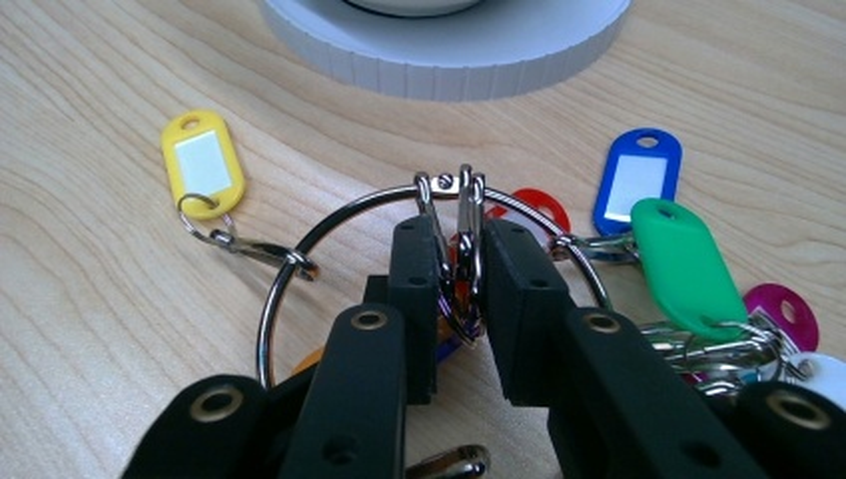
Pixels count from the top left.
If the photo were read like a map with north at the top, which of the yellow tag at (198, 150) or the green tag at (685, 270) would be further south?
The green tag.
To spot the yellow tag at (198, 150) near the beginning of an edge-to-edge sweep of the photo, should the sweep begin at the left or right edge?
Left.
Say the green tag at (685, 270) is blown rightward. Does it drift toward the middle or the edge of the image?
The edge.
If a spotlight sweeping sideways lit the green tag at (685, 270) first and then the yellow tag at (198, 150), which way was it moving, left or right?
Left.
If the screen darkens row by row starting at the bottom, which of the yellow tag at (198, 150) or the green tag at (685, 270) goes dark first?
The green tag.
